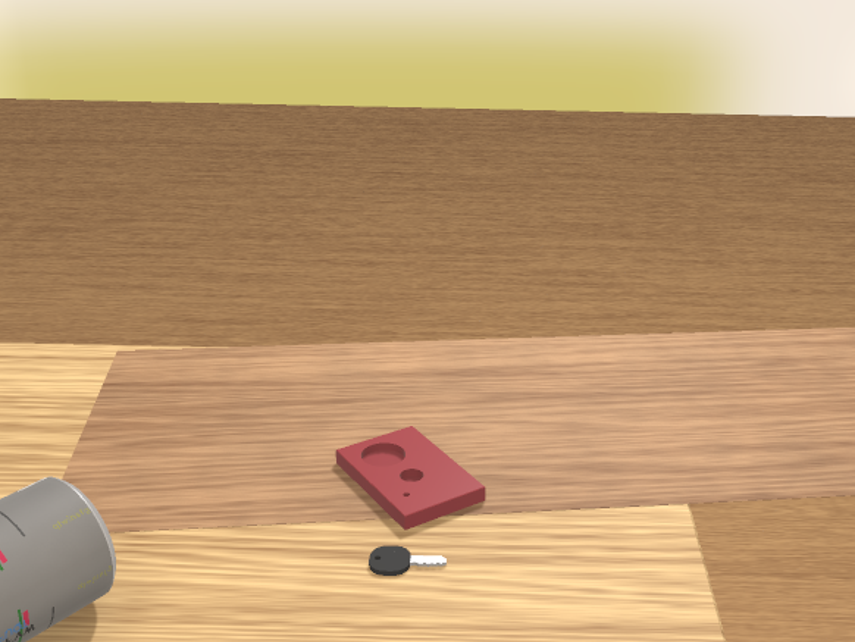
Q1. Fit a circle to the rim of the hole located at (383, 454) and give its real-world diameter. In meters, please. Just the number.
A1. 0.030

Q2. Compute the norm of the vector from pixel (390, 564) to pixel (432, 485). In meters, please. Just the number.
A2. 0.077

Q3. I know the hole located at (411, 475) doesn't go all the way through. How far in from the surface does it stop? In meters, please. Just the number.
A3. 0.006

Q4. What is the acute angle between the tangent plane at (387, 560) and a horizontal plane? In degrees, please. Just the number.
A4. 1

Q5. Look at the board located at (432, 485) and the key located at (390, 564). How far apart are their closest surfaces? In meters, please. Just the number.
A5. 0.021

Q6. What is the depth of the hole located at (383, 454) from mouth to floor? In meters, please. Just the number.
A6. 0.006

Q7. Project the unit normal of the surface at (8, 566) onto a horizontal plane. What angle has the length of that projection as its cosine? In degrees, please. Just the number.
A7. 41

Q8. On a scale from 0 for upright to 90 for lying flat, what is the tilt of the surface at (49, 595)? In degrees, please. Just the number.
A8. 2

